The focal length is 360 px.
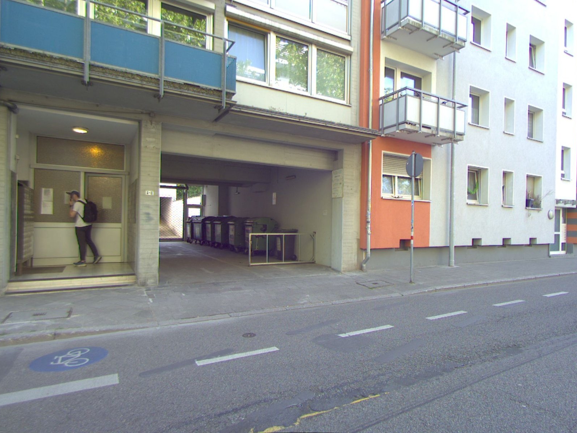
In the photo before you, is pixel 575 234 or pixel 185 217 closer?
pixel 575 234

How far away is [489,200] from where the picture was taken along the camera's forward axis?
42.9 feet

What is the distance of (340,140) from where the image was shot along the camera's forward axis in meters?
9.99

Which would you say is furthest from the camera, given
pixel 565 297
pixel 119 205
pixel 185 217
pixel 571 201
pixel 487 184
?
pixel 185 217

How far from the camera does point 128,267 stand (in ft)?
28.1

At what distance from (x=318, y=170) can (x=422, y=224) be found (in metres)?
3.76

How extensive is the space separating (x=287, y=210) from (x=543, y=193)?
11.2 meters

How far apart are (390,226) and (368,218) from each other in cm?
91

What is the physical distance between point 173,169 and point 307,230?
5.33m

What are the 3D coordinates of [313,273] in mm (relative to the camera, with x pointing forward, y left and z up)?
(9242, -666, -1435)

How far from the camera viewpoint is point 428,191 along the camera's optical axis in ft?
37.6

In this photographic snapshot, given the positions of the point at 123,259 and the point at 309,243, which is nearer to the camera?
the point at 123,259

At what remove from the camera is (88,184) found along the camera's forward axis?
9.43m

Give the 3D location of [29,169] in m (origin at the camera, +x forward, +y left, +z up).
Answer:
(8.74, 6.17, 1.06)

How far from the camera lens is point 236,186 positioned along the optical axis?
1799 centimetres

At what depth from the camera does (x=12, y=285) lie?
22.5 ft

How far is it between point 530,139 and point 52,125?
54.4 feet

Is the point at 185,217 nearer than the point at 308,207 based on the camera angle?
No

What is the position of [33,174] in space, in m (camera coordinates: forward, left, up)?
(8.76, 6.08, 0.96)

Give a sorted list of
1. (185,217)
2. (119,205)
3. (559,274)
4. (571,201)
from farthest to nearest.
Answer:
(185,217), (571,201), (559,274), (119,205)

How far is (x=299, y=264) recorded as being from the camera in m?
10.5

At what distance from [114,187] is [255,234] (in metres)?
5.16

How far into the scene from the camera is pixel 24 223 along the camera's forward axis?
8.66 metres
